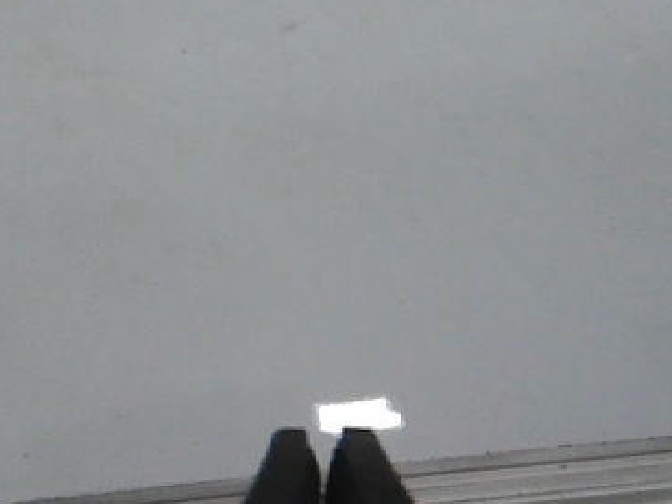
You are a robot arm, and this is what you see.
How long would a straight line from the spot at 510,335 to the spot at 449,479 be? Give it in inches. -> roughly 1.2in
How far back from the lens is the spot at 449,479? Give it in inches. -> roughly 6.9in
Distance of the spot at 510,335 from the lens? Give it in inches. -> roughly 7.2in
